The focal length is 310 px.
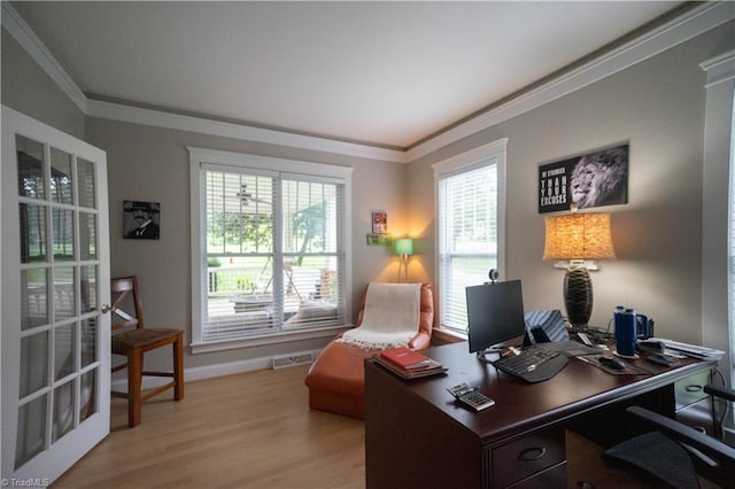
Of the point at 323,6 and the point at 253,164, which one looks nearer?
the point at 323,6

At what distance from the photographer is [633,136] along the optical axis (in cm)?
199

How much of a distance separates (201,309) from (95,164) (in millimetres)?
1548

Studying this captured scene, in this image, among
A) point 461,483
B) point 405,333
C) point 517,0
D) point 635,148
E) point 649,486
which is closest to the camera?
point 461,483

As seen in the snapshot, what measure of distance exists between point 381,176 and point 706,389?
334 cm

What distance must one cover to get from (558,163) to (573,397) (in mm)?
1903

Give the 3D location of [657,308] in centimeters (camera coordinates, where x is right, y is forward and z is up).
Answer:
(178, 189, -39)

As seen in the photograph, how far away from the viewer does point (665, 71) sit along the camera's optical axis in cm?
185

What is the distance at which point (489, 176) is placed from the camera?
9.91 ft

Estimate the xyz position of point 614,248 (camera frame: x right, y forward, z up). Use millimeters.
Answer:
(1662, 2076, -27)

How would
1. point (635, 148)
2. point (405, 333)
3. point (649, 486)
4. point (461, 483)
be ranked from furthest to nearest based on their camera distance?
point (405, 333)
point (635, 148)
point (649, 486)
point (461, 483)

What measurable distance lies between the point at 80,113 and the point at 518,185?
3794 mm

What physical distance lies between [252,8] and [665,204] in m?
2.66

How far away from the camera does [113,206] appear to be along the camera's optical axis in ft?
9.12

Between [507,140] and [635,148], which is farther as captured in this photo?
[507,140]

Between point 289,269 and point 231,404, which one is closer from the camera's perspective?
point 231,404

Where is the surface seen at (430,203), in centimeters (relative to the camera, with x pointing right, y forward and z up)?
(76, 377, 50)

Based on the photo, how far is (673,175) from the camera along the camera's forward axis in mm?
1811

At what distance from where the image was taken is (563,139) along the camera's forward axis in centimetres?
239

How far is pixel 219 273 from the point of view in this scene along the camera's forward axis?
320 centimetres

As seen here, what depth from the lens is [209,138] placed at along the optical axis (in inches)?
124

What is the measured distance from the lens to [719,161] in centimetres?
163

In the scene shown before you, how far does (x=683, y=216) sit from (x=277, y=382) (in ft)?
10.9
